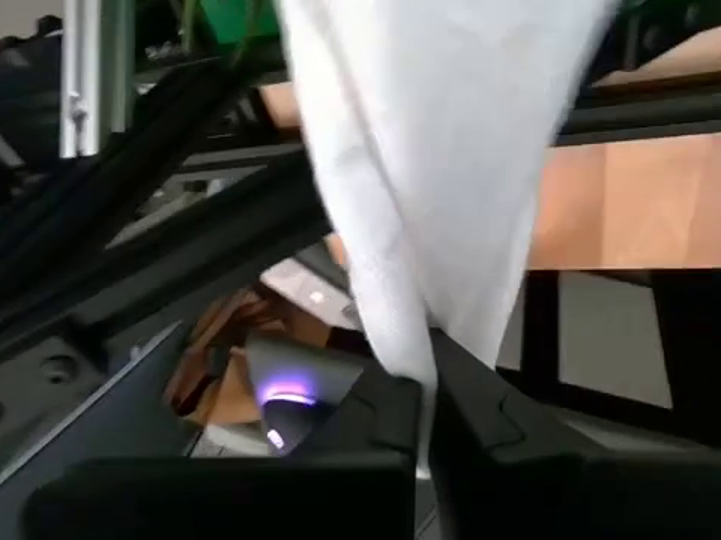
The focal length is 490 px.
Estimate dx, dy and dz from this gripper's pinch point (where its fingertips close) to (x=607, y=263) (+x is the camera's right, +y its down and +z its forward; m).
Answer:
(0.144, -0.023, 0.196)

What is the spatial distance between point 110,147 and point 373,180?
5.29 inches

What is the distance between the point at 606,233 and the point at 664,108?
8.7 cm

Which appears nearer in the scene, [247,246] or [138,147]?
[247,246]

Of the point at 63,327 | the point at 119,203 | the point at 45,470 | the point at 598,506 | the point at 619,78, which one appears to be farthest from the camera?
the point at 45,470

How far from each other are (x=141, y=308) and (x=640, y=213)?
10.50 inches

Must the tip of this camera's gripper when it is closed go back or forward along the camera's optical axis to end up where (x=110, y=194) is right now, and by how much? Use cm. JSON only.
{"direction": "forward", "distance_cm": 6.0}

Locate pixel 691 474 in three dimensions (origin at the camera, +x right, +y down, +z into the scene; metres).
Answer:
(0.024, 0.015, 0.034)

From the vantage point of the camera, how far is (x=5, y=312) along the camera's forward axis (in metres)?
0.12

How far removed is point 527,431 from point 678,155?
0.815 ft

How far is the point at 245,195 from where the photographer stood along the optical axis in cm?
13.6

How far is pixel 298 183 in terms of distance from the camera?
136 millimetres

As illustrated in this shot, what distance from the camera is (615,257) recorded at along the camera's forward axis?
0.984ft

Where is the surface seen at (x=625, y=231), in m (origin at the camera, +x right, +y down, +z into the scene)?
(0.159, -0.023, 0.285)

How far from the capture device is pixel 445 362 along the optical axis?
84mm

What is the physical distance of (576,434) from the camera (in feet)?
0.20

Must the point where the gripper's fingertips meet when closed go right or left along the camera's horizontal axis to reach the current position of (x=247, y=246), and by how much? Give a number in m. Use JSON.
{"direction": "left", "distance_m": 0.045}

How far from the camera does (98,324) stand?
130 millimetres

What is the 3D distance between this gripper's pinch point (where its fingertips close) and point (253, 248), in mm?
56

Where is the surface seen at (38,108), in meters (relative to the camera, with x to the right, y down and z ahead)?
(-0.229, -0.115, 0.349)

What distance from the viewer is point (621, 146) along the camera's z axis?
0.818 feet

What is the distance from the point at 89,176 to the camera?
169 mm

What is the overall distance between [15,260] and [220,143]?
196 mm

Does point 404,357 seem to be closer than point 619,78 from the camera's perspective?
Yes

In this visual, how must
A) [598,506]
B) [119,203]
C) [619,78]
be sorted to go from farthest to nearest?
[619,78]
[119,203]
[598,506]

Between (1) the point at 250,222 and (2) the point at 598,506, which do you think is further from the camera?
(1) the point at 250,222
